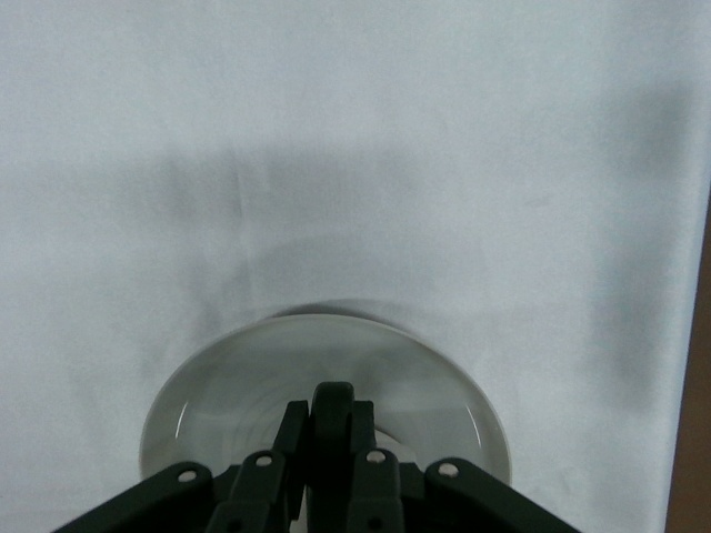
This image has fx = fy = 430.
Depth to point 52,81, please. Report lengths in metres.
0.179 meters
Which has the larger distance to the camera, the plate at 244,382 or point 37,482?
point 37,482
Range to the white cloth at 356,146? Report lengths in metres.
0.181 meters
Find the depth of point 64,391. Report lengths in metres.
0.221 meters
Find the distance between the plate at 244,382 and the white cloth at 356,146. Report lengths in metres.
0.120 meters
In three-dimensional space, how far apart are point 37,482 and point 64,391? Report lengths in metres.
0.064 meters
